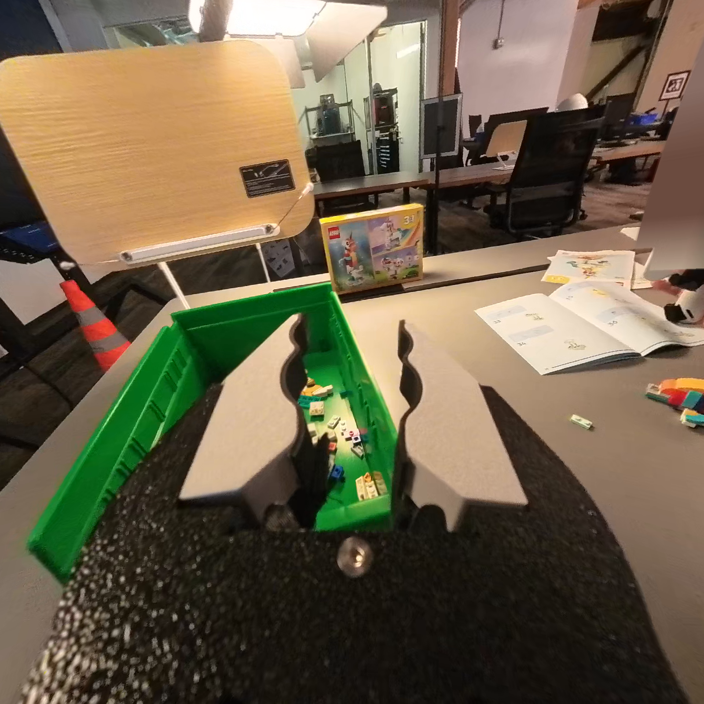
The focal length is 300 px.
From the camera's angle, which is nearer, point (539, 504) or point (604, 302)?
point (539, 504)

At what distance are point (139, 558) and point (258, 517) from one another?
22 mm

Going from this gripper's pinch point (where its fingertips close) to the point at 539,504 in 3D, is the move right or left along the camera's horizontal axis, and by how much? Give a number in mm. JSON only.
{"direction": "right", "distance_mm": 39}

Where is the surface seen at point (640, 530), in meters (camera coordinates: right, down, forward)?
(0.213, 0.132, 0.218)

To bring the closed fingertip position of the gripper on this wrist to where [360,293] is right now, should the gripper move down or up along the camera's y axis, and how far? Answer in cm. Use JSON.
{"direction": "up", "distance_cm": 10.6}

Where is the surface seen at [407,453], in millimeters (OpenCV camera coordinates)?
(14, 25, 72)

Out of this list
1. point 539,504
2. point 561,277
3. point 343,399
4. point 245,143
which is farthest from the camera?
point 561,277

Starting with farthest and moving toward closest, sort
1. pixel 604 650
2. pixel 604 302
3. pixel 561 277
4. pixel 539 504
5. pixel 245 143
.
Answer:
1. pixel 561 277
2. pixel 604 302
3. pixel 245 143
4. pixel 539 504
5. pixel 604 650

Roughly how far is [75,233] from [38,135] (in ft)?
0.361

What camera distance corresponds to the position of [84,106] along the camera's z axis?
0.357m

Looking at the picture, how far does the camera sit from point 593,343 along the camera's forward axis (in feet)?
1.241

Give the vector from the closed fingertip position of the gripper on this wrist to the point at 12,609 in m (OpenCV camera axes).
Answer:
(-0.258, 0.210, 0.072)

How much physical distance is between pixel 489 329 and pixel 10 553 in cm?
58.0

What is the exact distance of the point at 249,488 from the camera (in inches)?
2.51

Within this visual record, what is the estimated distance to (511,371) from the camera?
1.213 feet

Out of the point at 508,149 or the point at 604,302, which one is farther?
the point at 508,149

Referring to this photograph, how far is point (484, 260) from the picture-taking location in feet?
2.216

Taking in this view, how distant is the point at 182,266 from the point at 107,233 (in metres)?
3.645

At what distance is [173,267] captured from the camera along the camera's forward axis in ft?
11.538

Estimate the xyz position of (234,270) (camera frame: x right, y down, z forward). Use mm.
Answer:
(-1277, -887, 3198)

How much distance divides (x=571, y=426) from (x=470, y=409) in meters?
0.287

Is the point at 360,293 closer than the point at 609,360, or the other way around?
the point at 609,360

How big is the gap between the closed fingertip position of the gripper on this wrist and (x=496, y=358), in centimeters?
30.8

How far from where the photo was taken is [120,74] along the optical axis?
35.7 centimetres

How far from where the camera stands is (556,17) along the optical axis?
473.3 cm

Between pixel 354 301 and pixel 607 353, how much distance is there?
0.392 meters

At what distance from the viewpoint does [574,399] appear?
323 mm
